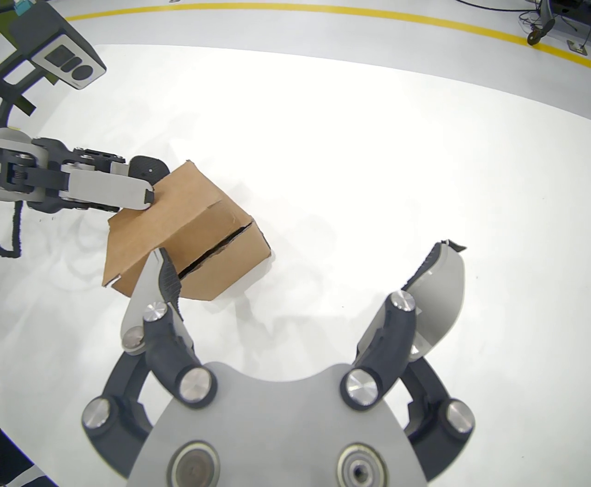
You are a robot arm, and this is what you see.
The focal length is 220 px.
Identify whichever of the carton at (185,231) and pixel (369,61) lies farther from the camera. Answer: pixel (369,61)
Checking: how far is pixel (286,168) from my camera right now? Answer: approximately 25.9 centimetres
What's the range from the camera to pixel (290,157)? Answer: approximately 26.2 centimetres
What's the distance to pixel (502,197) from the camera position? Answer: approximately 21.5 centimetres
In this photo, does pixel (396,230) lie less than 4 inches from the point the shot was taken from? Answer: no
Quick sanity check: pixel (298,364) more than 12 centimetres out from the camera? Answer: yes
